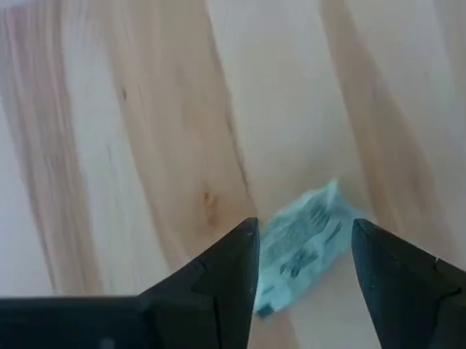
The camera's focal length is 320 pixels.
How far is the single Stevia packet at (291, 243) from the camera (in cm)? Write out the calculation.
Actual span ≈ 2.9 cm
Edges: (269, 220), (321, 274)
Span in the image = sqrt((321 - 269)^2 + (274 - 220)^2) = 75 px
Depth = focal length * actual span / span in the image = 320 * 2.9 / 75 = 12.4 cm
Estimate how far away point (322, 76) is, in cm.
12.9
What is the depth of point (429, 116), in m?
0.131
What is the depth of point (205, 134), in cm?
12.7
